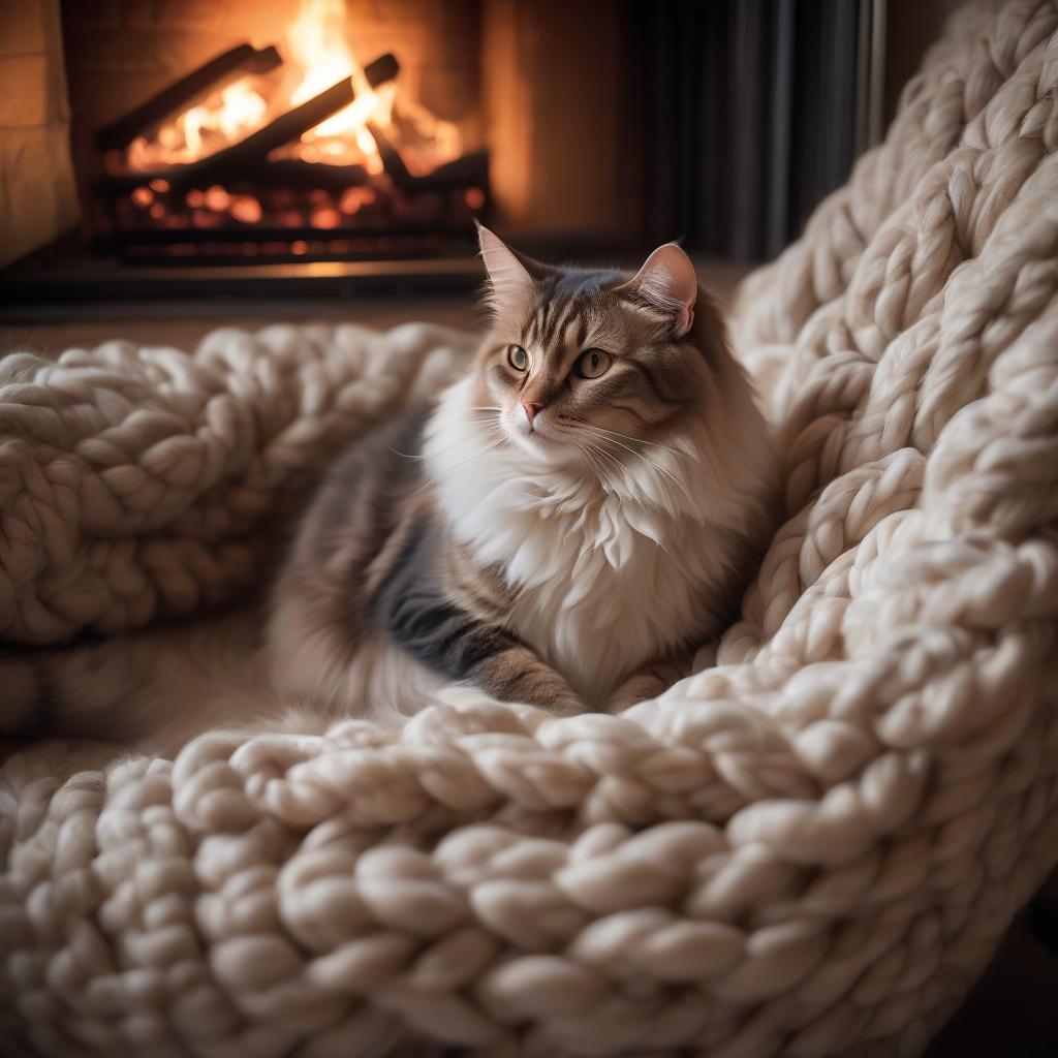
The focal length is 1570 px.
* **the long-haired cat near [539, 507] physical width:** 18.8 cm
